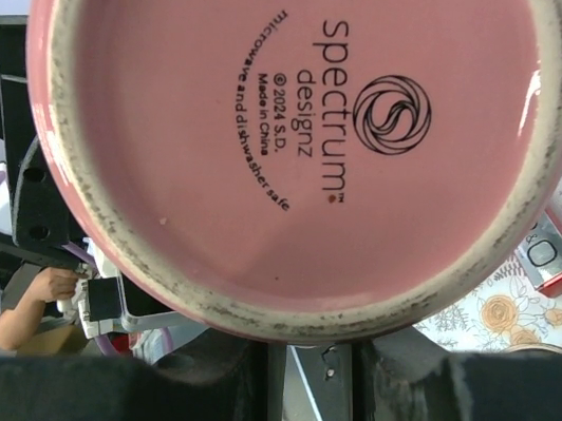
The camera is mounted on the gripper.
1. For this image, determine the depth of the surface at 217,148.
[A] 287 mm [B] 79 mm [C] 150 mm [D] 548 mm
B
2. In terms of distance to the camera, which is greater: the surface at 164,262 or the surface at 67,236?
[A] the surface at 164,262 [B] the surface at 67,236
B
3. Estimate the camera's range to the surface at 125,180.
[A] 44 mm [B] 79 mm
B
